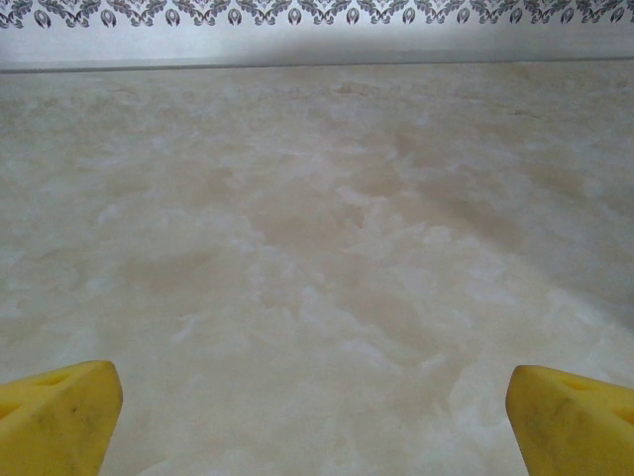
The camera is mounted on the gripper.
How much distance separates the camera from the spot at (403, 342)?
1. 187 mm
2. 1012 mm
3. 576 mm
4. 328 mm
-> 1
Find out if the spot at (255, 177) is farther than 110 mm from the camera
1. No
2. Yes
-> 2
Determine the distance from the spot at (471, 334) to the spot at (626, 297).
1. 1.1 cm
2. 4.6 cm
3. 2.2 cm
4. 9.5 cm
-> 4
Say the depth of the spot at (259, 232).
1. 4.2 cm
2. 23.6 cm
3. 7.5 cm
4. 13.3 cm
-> 2
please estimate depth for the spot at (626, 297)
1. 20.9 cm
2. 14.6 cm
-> 1
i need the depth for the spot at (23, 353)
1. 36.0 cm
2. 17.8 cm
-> 2
